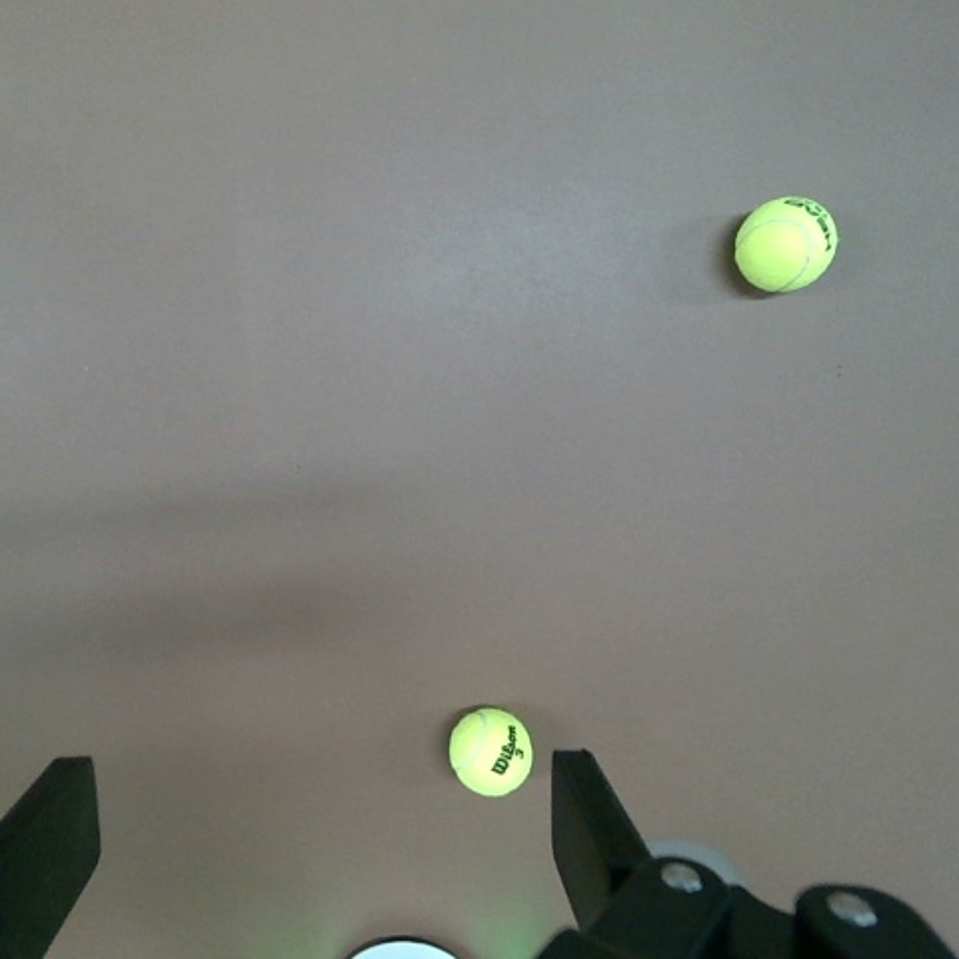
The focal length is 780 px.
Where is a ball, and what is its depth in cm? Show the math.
Position in the image: (786, 240)
Edge pixels: (753, 211), (818, 276)
Size in pixels = √((818 − 753)² + (276 − 211)²) = 92 px
Actual size ≈ 6.6 cm
Depth = focal length × actual size / size in pixels = 780 × 6.6 / 92 = 56.0 cm
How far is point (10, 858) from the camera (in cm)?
11.6
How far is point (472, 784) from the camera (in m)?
0.623
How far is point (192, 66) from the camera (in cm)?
58.9
